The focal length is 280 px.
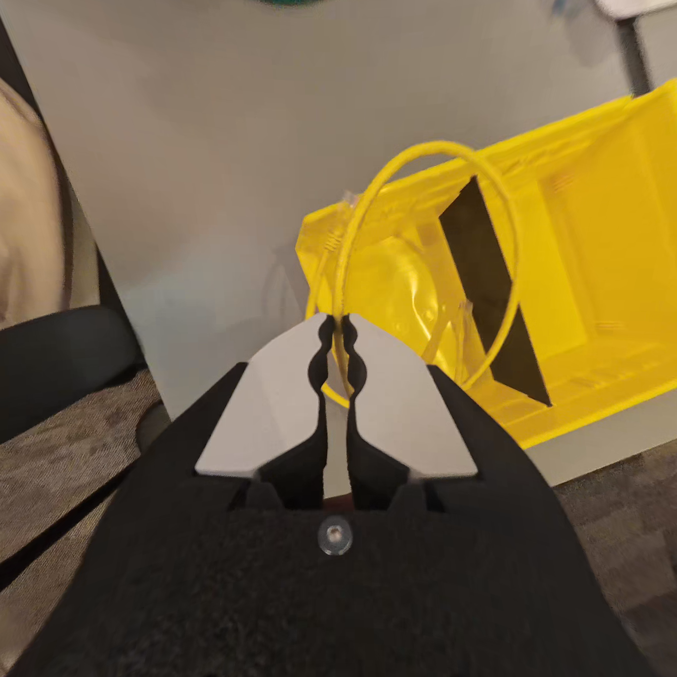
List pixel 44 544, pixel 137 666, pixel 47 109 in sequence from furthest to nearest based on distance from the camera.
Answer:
pixel 44 544 → pixel 47 109 → pixel 137 666

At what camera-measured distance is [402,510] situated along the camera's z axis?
0.06m

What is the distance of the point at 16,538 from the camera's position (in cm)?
95.6

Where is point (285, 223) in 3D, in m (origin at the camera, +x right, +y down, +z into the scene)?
(-0.054, -0.118, 0.291)

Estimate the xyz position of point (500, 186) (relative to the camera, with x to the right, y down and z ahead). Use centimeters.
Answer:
(9.7, -9.1, 16.9)

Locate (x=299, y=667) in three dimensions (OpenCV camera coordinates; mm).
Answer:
(-5, 42, 37)

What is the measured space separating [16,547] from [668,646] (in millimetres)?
2439

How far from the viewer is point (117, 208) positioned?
279 mm

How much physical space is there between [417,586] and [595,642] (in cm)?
2.5

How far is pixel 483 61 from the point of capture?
29.2cm

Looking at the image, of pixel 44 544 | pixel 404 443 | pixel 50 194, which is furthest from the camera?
pixel 44 544

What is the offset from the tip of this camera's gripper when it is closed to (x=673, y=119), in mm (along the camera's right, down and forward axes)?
(240, -147, 59)

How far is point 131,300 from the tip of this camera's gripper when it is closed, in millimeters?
253

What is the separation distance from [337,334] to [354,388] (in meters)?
0.04

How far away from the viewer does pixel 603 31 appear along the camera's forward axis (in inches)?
11.70

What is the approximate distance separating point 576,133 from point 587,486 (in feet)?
4.36

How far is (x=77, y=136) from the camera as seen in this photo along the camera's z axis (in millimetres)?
273

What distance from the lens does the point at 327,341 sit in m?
0.12

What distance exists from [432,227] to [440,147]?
0.15m

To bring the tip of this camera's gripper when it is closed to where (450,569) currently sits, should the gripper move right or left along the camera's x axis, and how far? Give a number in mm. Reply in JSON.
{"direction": "right", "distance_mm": 19}

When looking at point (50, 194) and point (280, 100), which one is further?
point (50, 194)

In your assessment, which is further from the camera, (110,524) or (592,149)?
(592,149)

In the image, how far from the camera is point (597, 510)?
1066 millimetres

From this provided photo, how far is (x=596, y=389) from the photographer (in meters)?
0.23

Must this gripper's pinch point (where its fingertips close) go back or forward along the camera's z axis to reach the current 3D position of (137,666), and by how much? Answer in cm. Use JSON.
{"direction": "back", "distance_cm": 10.7}

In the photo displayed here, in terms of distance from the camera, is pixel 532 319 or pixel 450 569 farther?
pixel 532 319

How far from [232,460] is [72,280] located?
0.41 metres
